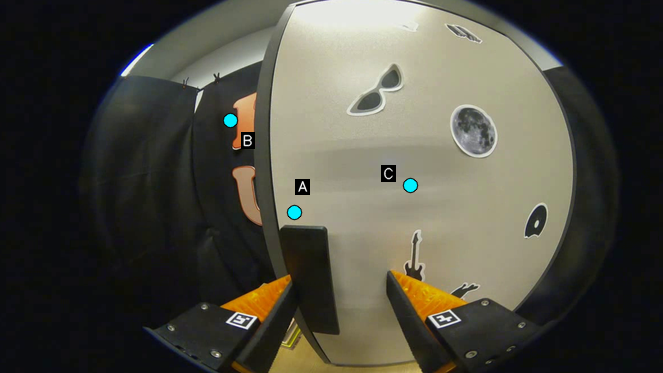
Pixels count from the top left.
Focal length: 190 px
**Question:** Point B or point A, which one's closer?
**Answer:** Point A

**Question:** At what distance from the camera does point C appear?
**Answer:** 117 mm

